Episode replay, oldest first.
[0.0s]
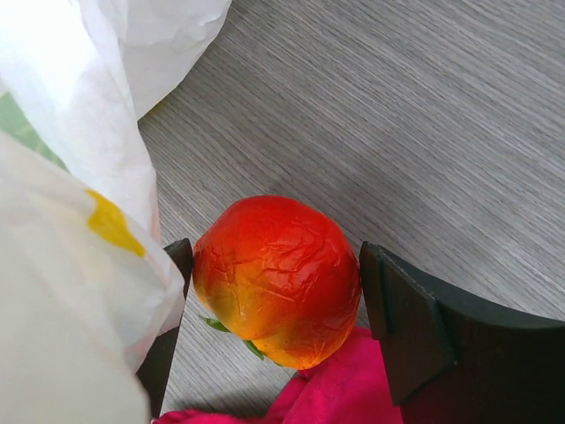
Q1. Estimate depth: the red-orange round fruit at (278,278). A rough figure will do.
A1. Around 12 cm.

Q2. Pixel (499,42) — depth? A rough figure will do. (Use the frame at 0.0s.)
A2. 18 cm or so.

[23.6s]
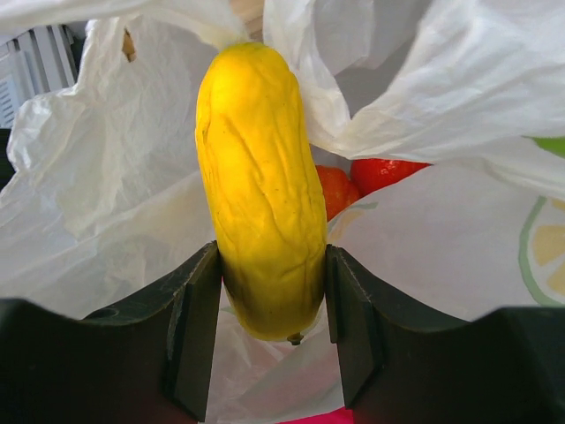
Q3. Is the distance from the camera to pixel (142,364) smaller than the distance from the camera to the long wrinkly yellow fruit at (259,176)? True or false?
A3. true

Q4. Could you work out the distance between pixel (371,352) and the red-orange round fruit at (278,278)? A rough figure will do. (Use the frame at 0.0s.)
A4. Roughly 7 cm.

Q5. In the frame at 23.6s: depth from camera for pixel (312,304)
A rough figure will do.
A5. Estimated at 14 cm.

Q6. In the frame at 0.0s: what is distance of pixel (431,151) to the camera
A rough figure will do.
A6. 19 cm, roughly.

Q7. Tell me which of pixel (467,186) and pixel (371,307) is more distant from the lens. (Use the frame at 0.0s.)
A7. Looks like pixel (467,186).

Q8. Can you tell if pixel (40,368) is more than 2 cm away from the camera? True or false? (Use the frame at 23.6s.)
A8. true

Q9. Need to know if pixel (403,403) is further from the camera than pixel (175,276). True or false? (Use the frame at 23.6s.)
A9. false

